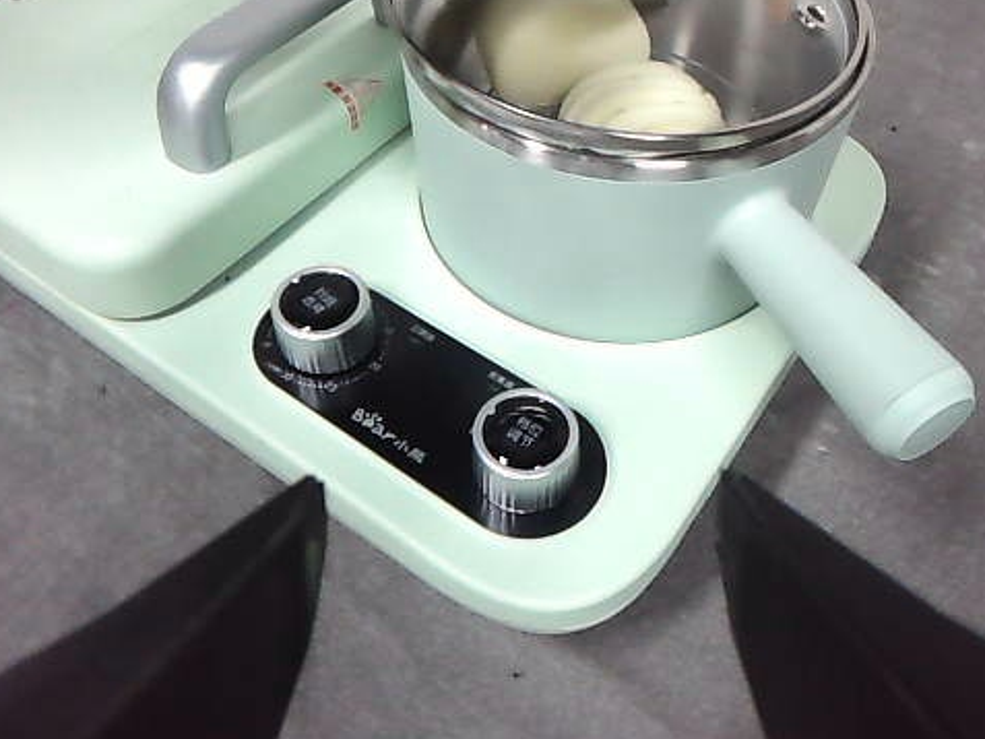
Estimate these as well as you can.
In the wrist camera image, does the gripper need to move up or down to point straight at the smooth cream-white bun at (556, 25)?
up
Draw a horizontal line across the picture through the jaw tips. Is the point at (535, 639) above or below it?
below
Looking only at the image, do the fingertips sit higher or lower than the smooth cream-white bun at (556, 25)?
lower
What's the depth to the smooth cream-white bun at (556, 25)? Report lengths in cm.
33.8 cm
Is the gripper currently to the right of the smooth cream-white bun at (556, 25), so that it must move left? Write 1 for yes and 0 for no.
0
